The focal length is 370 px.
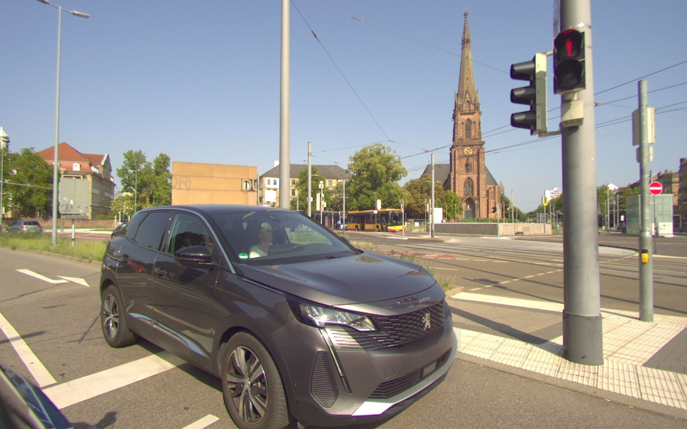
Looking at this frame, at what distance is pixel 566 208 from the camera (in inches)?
152

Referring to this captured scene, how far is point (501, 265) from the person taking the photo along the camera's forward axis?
43.0 feet

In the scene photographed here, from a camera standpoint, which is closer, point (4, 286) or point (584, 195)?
point (584, 195)

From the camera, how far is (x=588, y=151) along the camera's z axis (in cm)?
376

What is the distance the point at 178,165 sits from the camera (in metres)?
39.9

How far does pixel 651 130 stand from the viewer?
18.7 feet

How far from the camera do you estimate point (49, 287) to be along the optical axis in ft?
26.6

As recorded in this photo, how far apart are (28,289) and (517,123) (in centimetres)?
979

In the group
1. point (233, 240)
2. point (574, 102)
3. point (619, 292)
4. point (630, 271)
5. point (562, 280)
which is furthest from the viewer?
point (630, 271)

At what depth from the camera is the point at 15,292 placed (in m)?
7.56

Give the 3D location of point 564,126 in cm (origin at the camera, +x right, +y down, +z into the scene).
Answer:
(225, -87, 389)

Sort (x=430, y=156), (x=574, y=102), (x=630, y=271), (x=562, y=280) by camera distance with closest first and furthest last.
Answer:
(x=574, y=102), (x=562, y=280), (x=630, y=271), (x=430, y=156)

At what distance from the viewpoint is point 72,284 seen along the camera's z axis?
840cm

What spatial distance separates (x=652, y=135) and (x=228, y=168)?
40561 millimetres

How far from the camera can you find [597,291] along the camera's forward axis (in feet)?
26.9

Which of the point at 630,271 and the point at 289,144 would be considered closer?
the point at 289,144

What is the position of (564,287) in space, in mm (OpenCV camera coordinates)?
(4932, 1601, 8570)

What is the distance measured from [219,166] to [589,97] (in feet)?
136

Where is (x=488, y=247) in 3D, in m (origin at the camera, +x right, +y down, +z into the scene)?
(8.81, 1.96, 23.15)

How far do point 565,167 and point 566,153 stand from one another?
17 cm

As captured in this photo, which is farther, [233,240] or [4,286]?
[4,286]

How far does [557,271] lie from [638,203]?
119ft

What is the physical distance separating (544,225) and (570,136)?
46674mm
